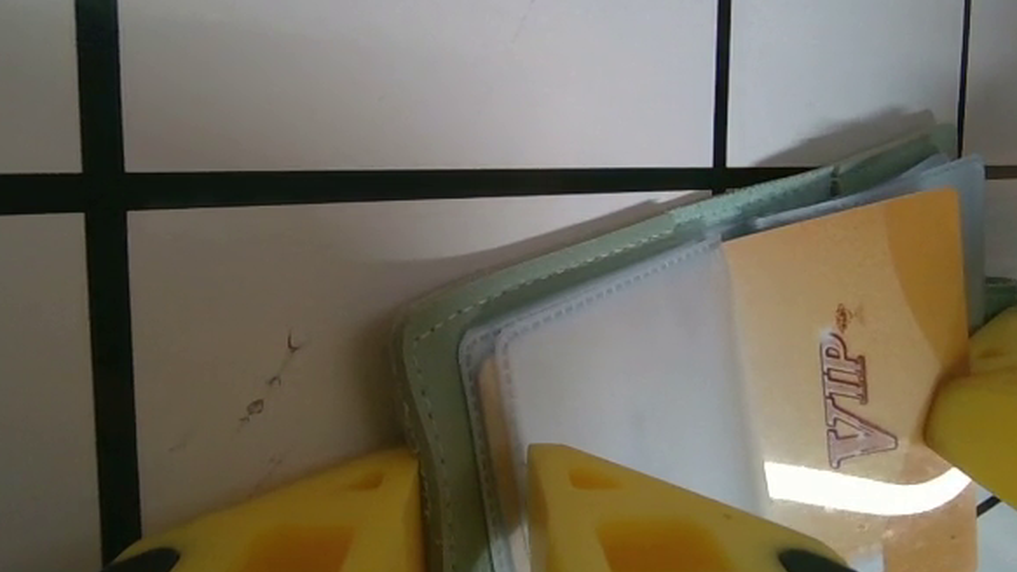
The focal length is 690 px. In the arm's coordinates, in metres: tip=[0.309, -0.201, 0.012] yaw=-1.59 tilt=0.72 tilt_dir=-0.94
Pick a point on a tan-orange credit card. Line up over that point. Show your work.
Tan-orange credit card: pixel (850, 297)
Going straight down, the gripper lands at: (476, 475)
Offset right in the picture ≈ 0.080 m
Offset up in the picture ≈ 0.019 m
Picture right, in the arm's axes = (cos(yaw), sin(yaw)) = (cos(-1.59), sin(-1.59)) = (-0.019, -1.000)
Picture up, in the arm's axes = (-sin(yaw), cos(yaw)) = (1.000, -0.019)
Move = offset right × picture right + offset up × picture up = 0.080 × (-0.019, -1.000) + 0.019 × (1.000, -0.019) = (0.017, -0.080) m
Target = tip + move = (0.309, -0.201) + (0.017, -0.080) = (0.326, -0.281) m
Length of the move = √(0.017² + (-0.080)²) = 0.082 m
Lined up to begin with (within 0.02 m)? 0.082 ≥ 0.02, so no
